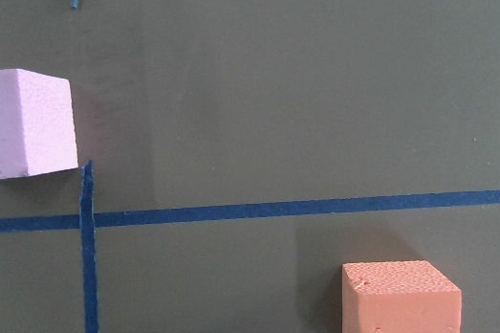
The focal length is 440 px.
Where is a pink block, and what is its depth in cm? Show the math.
Location: (30, 138)
Edges: (31, 72), (31, 175)
Apparent size = 175 − 72 = 103 px
Physical size ≈ 6.2 cm
Distance = focal length × physical size / apparent size = 440 × 6.2 / 103 = 26.5 cm
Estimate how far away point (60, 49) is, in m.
0.303
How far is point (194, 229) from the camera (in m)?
0.303
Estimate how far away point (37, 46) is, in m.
0.303
